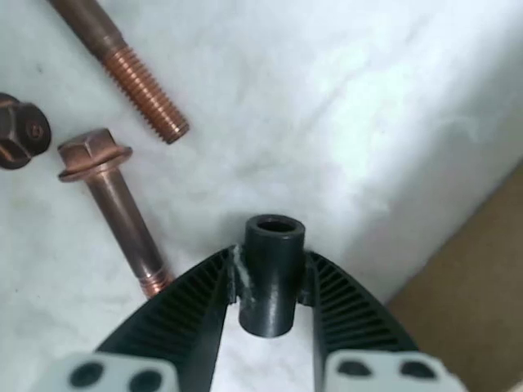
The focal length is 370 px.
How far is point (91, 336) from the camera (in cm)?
15.7
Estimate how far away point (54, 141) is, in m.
0.127
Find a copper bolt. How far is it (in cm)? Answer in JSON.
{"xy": [114, 200], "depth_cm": 12.3}
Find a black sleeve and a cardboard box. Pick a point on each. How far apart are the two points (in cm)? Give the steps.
Black sleeve: at (272, 277), depth ≈ 11.9 cm
Cardboard box: at (478, 277), depth ≈ 11.6 cm
Offset across the image ≈ 6.4 cm
Depth offset = 11.9 − 11.6 = 0.3 cm
Straight-line distance = √(offset across the image² + depth offset²) = √(6.4² + 0.3²) = 6.4 cm
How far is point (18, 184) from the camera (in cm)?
13.1
